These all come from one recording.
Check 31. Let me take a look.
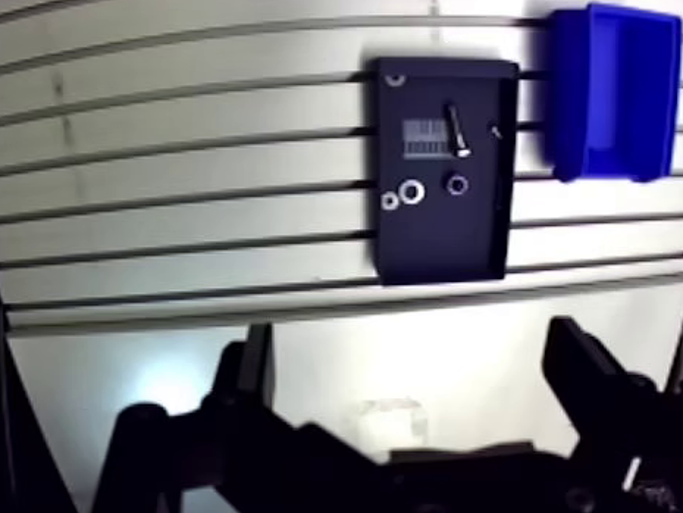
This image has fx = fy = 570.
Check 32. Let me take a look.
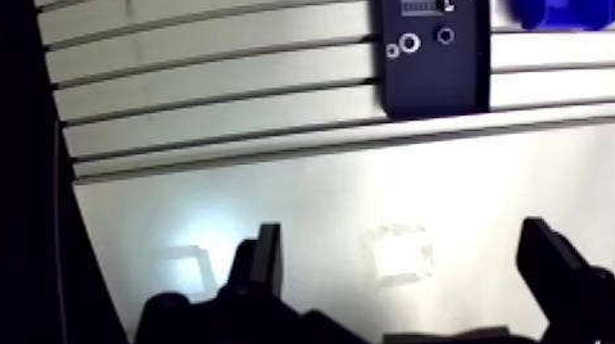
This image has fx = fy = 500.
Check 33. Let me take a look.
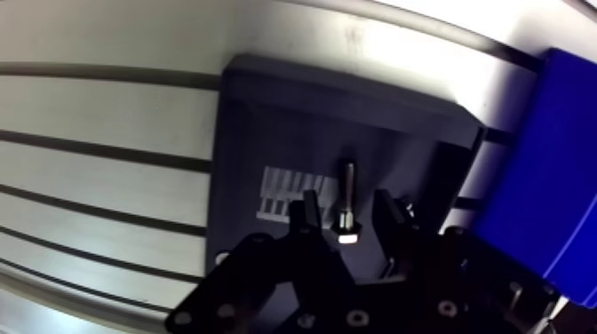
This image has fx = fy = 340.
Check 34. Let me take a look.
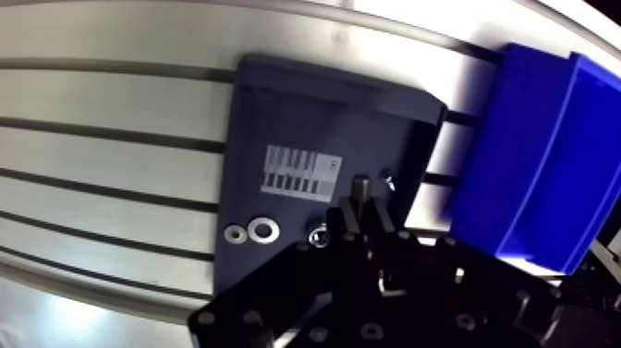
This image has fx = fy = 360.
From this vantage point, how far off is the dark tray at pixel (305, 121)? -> roughly 22.4 cm
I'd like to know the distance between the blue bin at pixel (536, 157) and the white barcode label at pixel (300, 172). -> roughly 15.3 cm
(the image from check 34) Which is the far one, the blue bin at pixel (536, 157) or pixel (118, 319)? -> pixel (118, 319)
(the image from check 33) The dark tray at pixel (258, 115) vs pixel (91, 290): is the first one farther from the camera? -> no
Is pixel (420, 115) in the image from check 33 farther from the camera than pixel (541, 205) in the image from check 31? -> no
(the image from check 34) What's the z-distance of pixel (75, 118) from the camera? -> roughly 22.1 cm
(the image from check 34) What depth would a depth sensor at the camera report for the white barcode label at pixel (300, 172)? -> roughly 24.1 cm
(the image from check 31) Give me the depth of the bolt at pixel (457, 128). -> roughly 49.1 cm
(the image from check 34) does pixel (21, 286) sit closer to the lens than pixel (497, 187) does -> no
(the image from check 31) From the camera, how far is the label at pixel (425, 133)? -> roughly 49.8 cm
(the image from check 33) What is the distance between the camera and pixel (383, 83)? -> roughly 15.9 cm
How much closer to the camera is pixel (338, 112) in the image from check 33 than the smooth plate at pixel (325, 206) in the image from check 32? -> 47.1 cm
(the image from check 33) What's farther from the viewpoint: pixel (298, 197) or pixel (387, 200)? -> pixel (298, 197)
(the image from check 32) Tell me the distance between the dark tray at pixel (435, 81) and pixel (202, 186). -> roughly 30.9 cm
